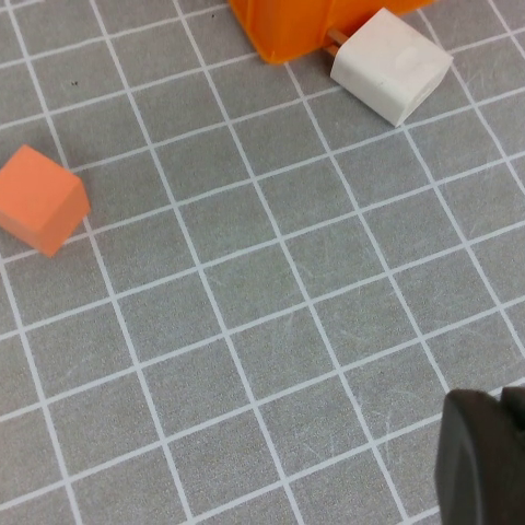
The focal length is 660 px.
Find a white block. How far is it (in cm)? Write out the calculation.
Position in the image: (388, 66)
Edges: (351, 36), (428, 94)
Size in the image = sqrt((428 - 351)^2 + (94 - 36)^2) = 96 px
Real size ≈ 6.0 cm
Distance from the camera = focal length * real size / size in the image = 660 * 6.0 / 96 = 41.2 cm
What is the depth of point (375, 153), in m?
0.41
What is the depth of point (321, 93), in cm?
42.9
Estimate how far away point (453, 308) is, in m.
0.38
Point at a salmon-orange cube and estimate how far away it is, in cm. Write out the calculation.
Position in the image: (38, 201)
Edges: (0, 170), (73, 229)
Size in the image = sqrt((73 - 0)^2 + (229 - 170)^2) = 94 px
Real size ≈ 4.8 cm
Distance from the camera = focal length * real size / size in the image = 660 * 4.8 / 94 = 33.7 cm
